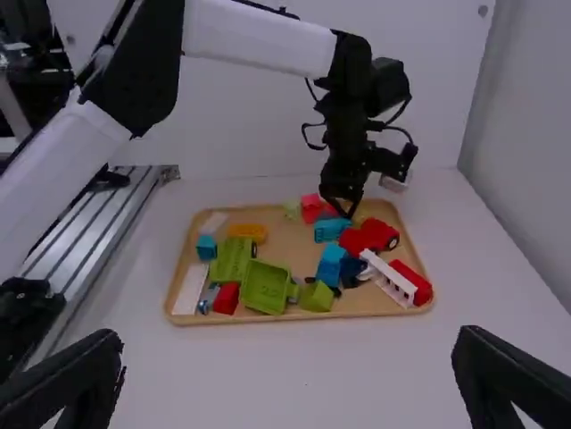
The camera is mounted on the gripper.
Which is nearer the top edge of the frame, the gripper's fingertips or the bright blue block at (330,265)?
the bright blue block at (330,265)
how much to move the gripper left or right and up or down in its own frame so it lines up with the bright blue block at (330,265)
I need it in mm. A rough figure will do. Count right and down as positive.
62, 213
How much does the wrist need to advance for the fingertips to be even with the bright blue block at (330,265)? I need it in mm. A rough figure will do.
362
